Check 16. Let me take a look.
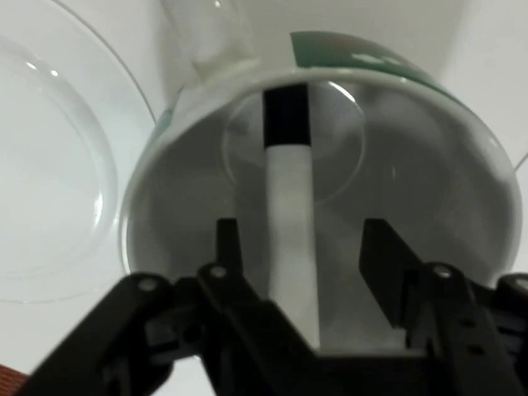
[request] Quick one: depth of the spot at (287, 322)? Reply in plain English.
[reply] 3.8 inches from the camera.
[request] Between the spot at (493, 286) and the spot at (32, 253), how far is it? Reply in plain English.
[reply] I'd say 8.3 inches.
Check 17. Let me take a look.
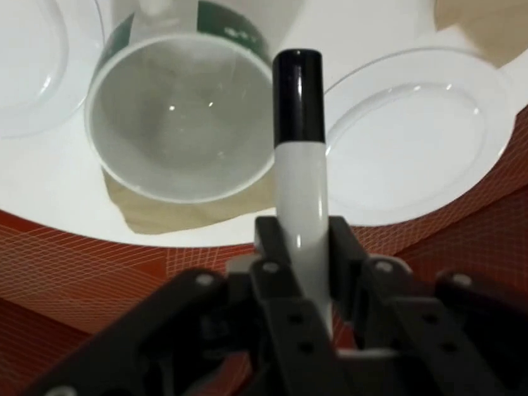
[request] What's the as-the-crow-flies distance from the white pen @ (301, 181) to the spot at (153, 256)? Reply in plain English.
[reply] 29.8 inches
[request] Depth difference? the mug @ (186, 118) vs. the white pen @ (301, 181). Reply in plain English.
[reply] Just about 6.9 inches.
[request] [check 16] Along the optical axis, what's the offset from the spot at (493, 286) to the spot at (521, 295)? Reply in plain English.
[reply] My estimate is -1.6 inches.
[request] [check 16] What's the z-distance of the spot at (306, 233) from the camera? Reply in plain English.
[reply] The depth is 6.2 inches.
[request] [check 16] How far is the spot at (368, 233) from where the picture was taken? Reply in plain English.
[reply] 6.5 inches from the camera.
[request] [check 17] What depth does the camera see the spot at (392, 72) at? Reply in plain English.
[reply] 14.3 inches, roughly.
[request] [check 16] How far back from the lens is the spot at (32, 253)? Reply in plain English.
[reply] Approximately 9.3 inches.
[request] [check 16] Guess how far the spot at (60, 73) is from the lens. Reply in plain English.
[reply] The depth is 7.6 inches.
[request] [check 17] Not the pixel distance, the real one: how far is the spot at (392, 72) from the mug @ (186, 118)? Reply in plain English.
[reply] My estimate is 6.3 inches.
